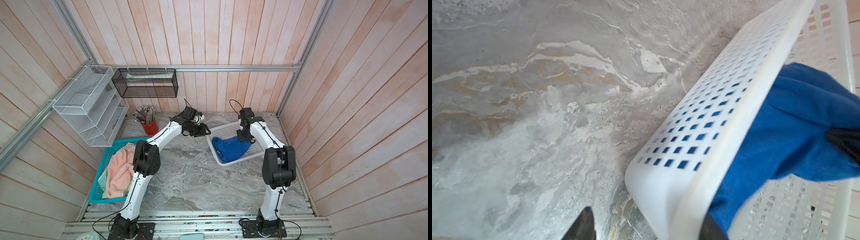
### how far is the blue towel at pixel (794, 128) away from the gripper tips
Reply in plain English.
roughly 188mm

